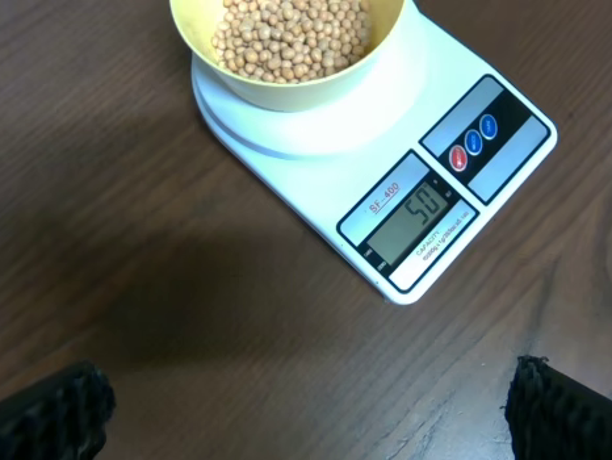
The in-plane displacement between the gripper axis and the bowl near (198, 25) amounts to 59 mm to the left and 74 mm up.
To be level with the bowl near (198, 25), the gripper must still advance 175 mm.
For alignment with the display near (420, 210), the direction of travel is right.
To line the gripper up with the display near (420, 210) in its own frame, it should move 63 mm to the right and 23 mm down.
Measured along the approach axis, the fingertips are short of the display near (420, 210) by 158 mm.
